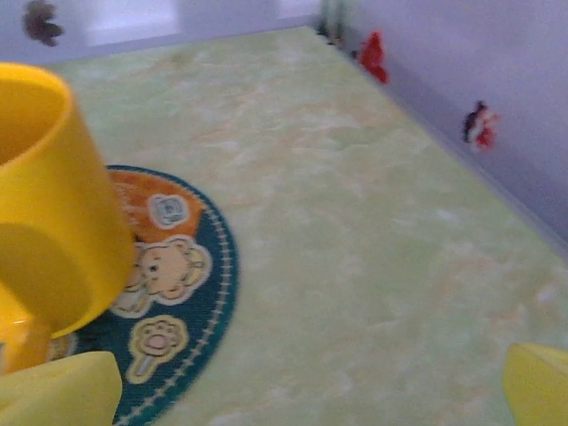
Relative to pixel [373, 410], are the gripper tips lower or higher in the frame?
Higher
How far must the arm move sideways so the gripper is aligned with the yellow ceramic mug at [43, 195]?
Left by 8.8cm
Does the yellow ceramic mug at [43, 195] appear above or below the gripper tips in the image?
Above
